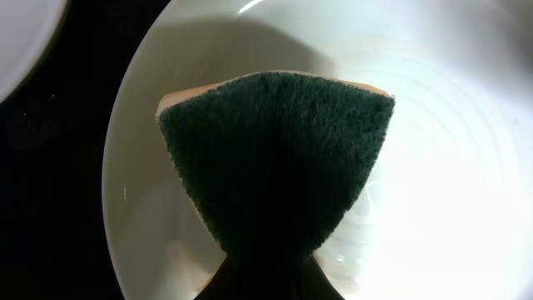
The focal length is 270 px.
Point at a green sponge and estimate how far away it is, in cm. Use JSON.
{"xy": [275, 137], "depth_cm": 7.3}
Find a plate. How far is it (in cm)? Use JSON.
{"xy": [430, 241], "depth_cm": 10.9}
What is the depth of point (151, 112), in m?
0.10
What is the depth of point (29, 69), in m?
0.10
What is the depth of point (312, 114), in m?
0.07
